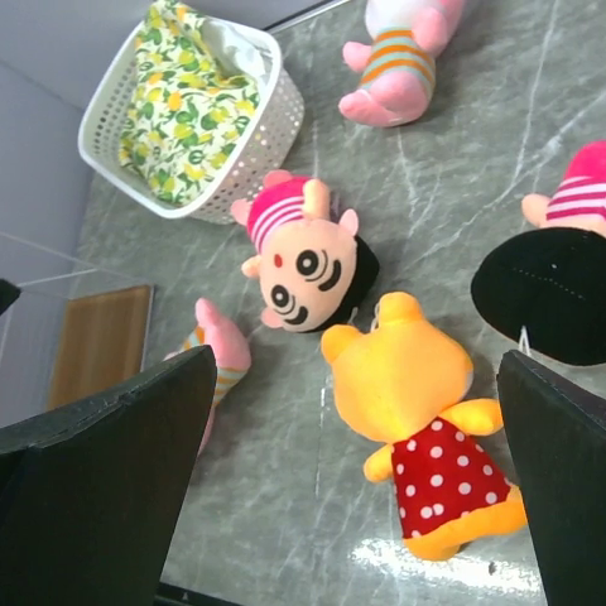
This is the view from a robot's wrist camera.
distance from fingertips to the pink toy located at (x=409, y=30)? Use a full sentence.
From the end effector fingertips to the pink toy located at (x=409, y=30) it is 437 mm.
